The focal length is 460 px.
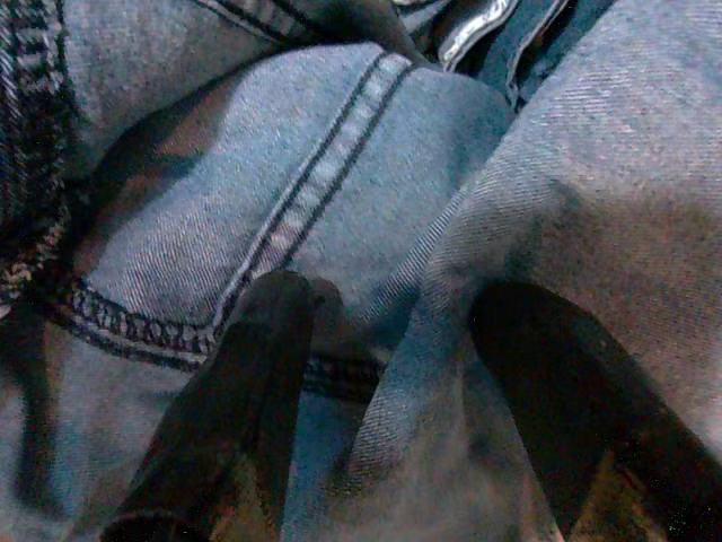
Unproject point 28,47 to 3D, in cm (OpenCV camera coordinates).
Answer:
(-5.1, -3.4, 7.0)

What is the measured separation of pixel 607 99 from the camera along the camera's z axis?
0.301 feet

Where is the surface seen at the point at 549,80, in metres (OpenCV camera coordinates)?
(0.040, -0.039, 0.097)

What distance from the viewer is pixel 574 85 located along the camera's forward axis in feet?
0.306

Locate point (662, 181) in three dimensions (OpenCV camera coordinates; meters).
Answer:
(0.059, -0.017, 0.090)

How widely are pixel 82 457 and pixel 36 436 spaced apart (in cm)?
1.4

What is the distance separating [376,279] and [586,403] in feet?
0.178

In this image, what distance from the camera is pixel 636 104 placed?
9.1 cm

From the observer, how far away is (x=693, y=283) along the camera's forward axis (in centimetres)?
9.4

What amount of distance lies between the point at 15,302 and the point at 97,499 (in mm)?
55

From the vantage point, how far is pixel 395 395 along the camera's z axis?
93 millimetres

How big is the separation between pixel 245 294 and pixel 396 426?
4.0 cm

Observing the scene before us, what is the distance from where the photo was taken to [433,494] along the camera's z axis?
10.1 cm

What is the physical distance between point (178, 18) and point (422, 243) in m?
0.065

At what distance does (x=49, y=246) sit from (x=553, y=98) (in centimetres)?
11.9

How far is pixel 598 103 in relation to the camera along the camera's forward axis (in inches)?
3.61

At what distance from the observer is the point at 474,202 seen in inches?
3.62

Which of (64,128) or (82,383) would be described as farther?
(82,383)

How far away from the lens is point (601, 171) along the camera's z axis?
0.298ft
